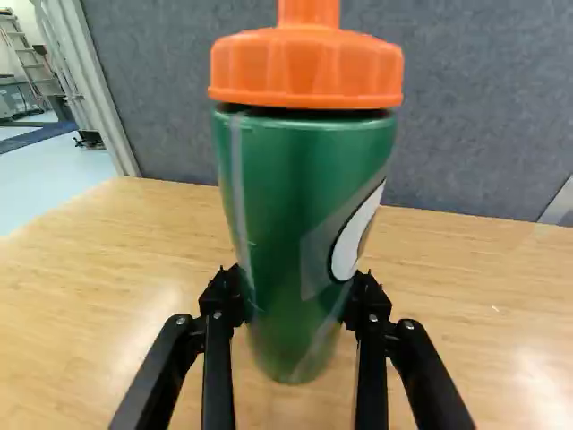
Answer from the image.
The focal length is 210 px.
Operator: Estimate the camera's range to the table @ [456, 300].
[A] 236 millimetres [B] 433 millimetres [C] 129 millimetres
Robot: A
Operator: I'd like the distance from the camera to the spot at [68, 140].
[A] 2851 millimetres [B] 1359 millimetres
Robot: A
Operator: The spot at [133, 210]: more than 600 millimetres from the lens or not?
[A] Yes [B] No
Robot: B
Operator: Next, the distance between the table @ [456, 300] and the spot at [133, 210].
[A] 980 millimetres [B] 483 millimetres [C] 688 millimetres [D] 339 millimetres
Robot: B
Operator: What's the distance between the spot at [123, 357] and the spot at [414, 152]?
[A] 295 millimetres [B] 718 millimetres [C] 460 millimetres [D] 1121 millimetres
Robot: C
